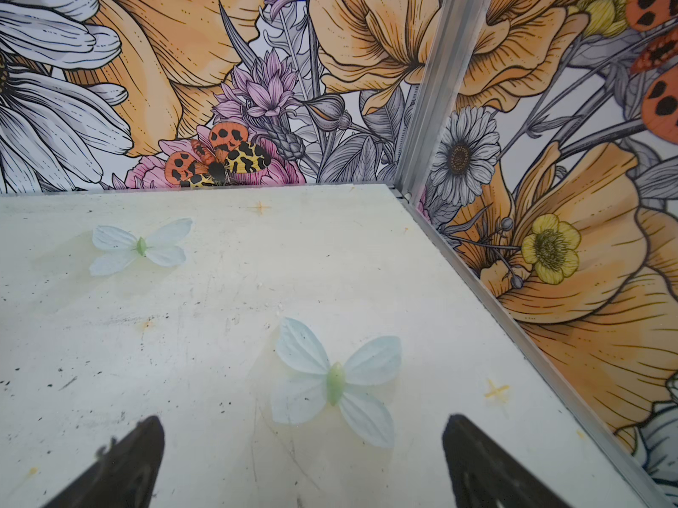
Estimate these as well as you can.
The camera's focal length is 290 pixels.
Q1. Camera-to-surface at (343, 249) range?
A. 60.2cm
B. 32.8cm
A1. B. 32.8cm

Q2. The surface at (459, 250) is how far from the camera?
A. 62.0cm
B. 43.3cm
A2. B. 43.3cm

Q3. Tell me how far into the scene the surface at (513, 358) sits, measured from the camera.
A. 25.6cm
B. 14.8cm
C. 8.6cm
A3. A. 25.6cm

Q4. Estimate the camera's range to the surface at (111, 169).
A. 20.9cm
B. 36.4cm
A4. B. 36.4cm

